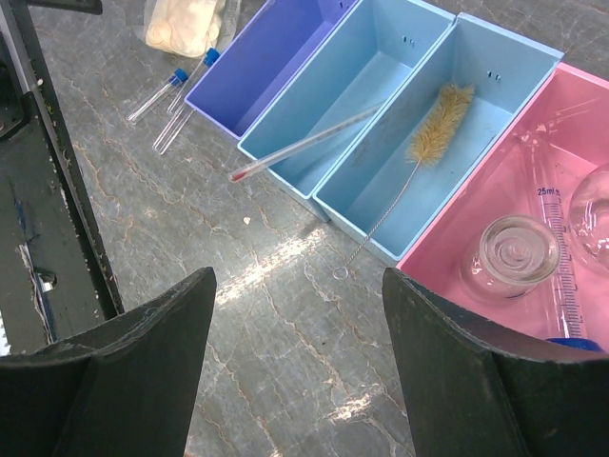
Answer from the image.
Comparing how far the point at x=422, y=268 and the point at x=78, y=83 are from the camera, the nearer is the point at x=422, y=268.
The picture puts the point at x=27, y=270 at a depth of 403mm.
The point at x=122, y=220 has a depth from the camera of 389mm.
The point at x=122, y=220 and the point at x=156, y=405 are 340mm apart.
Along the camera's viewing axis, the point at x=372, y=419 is 276mm out.
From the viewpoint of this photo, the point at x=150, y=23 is 412mm away.
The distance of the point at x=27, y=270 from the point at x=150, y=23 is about 306mm.
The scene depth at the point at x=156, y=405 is 91mm.
